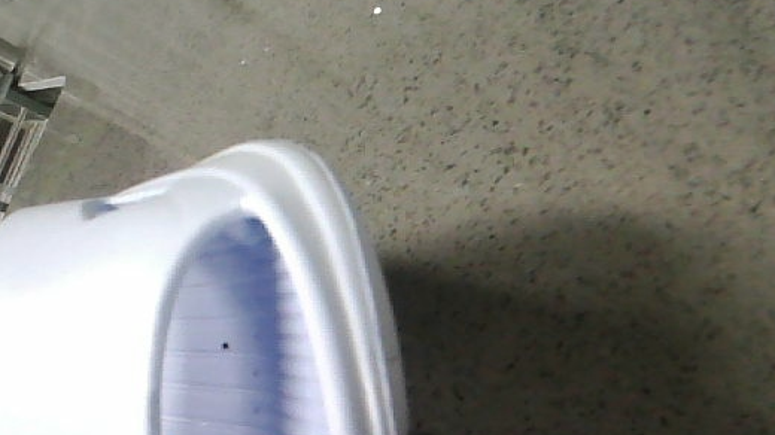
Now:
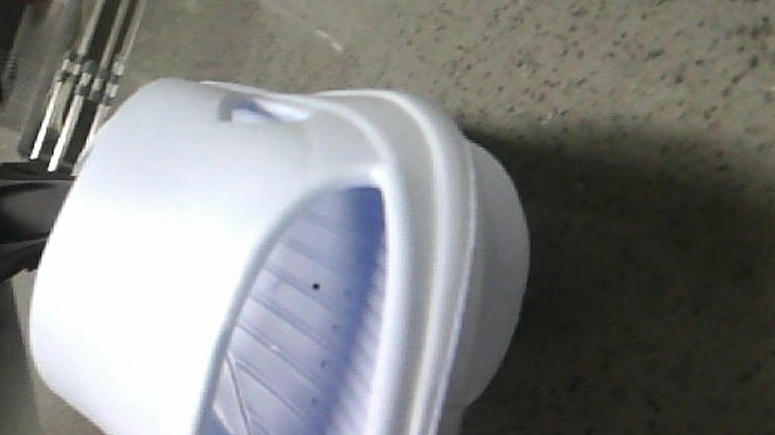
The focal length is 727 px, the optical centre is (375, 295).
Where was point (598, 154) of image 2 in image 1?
[418, 234]
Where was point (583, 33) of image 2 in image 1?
[405, 154]
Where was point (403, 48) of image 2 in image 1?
hidden
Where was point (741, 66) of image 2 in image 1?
[500, 172]
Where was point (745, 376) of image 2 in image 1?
[510, 365]
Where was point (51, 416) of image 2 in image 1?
out of view
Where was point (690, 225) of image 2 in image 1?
[475, 275]
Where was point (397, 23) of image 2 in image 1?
hidden
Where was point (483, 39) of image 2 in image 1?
[337, 160]
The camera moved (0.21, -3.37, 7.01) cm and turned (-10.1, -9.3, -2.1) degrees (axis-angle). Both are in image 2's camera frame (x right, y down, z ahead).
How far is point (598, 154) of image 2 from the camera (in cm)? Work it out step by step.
Same point in image 1: (418, 234)
Lens distortion: small
Without the rotation = (418, 234) rotated by (10.1, 9.3, 2.1) degrees = (547, 102)
Shift in y = 102 - 154 = -52 px
Pixels from centre = 102 - 295 = -193 px
Depth = (focal length · move down - pixels from centre · move ahead) / shift = (727 · (-3.37) - (-193) · 7.01) / (-52) = (-2449.99 - (-1352.93)) / (-52) = -1097.06 / (-52) = 21.1 cm
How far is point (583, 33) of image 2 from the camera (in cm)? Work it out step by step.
Same point in image 1: (405, 154)
Lens distortion: small
Without the rotation = (405, 154) rotated by (10.1, 9.3, 2.1) degrees = (538, 13)
Shift in x = 538 - 583 = -45 px
Pixels from centre = 538 - 375 = 163 px
Depth = (focal length · move right - pixels from centre · move ahead) / shift = (727 · 0.21 - 163 · 7.01) / (-45) = (152.67 - 1142.63) / (-45) = -989.96 / (-45) = 22.0 cm
